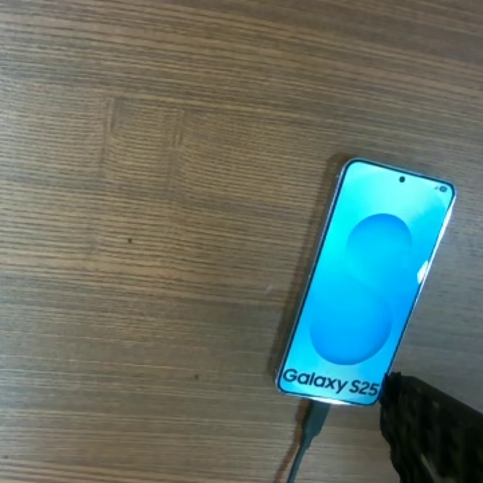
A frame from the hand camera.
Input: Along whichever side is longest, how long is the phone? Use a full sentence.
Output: The estimate for the length of the phone is 14.5 cm.
